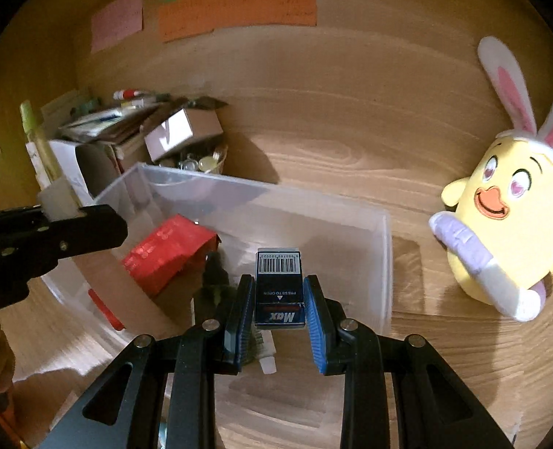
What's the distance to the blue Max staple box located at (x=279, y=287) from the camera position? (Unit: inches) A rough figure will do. 5 in.
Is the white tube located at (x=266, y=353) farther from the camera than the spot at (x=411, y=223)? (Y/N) N.
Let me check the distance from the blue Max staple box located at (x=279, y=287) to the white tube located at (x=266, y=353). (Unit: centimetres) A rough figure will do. 5 cm.
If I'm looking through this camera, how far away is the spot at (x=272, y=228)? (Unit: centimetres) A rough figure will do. 21 cm.
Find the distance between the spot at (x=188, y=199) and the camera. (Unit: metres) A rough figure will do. 0.22 m.
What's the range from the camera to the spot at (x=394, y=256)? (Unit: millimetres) 219 mm.
